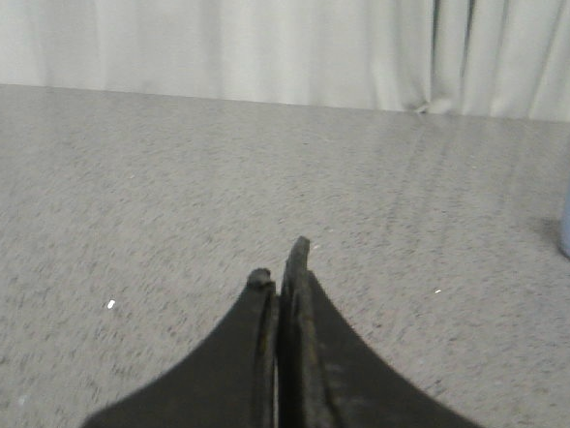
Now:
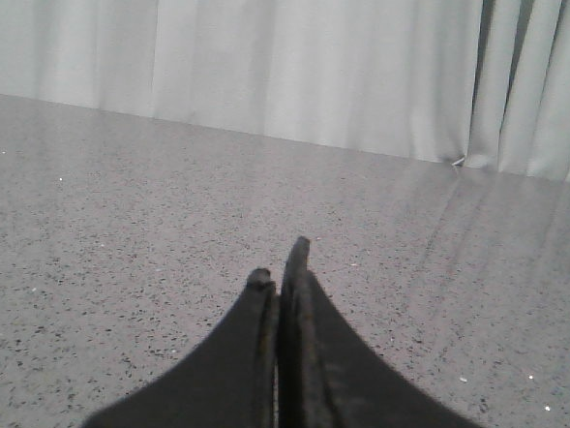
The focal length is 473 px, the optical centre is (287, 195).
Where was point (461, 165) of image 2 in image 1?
[425, 111]
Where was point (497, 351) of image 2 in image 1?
[454, 325]
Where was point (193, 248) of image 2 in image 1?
[155, 248]
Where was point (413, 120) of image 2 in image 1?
[375, 70]
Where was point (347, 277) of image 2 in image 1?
[311, 261]
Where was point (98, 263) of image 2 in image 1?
[59, 279]
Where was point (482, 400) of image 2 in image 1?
[438, 382]
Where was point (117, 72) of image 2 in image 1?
[60, 44]
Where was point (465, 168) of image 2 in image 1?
[429, 114]
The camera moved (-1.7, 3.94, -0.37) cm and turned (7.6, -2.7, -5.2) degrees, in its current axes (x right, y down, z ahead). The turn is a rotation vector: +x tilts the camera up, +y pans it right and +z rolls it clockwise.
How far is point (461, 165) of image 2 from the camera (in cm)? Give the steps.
In image 1: (425, 111)
Lens distortion: small
Corrected for the turn = (425, 111) rotated by (-7.6, 2.7, 5.2) degrees = (452, 188)
Parallax in y = 188 − 165 = 23 px
Pixels from centre = 188 − 195 = -7 px
Depth = (focal length × move down − pixels from centre × move ahead) / parallax = (473 × 3.94 − (-7) × (-0.37)) / 23 = (1863.62 − 2.59) / 23 = 1861.03 / 23 = 80.9 cm
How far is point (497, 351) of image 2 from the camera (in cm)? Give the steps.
In image 1: (454, 325)
Lens distortion: small
Corrected for the turn = (454, 325) rotated by (-7.6, 2.7, 5.2) degrees = (472, 416)
Parallax in y = 416 − 351 = 65 px
Pixels from centre = 416 − 195 = 221 px
Depth = (focal length × move down − pixels from centre × move ahead) / parallax = (473 × 3.94 − 221 × (-0.37)) / 65 = (1863.62 − (-81.77)) / 65 = 1945.39 / 65 = 29.9 cm
